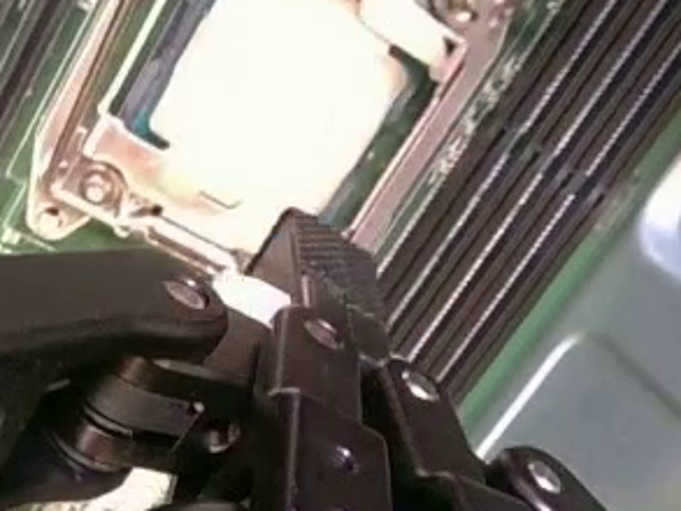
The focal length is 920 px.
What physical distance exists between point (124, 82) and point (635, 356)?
0.406 ft

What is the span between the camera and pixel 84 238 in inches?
7.75

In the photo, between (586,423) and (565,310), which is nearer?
(586,423)

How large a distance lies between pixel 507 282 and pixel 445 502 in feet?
0.423

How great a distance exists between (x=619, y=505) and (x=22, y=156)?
14.2 centimetres

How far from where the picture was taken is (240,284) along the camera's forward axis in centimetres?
13.7

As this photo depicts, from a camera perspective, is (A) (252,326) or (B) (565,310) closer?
(A) (252,326)

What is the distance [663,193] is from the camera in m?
0.222

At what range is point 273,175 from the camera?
0.194 meters

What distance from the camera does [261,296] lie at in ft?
0.447

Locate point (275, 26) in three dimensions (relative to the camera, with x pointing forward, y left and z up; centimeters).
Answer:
(18.4, 1.3, 4.5)

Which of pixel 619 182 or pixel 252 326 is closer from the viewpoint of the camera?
pixel 252 326

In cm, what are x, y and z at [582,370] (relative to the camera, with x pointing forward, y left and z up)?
(21.7, -5.6, -2.7)

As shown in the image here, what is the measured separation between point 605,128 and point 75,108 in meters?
0.117

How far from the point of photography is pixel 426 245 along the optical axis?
0.215m

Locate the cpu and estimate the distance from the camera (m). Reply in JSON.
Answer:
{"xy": [277, 87], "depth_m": 0.188}

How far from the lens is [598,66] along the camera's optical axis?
20.8 cm

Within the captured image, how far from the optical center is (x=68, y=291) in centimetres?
9.8
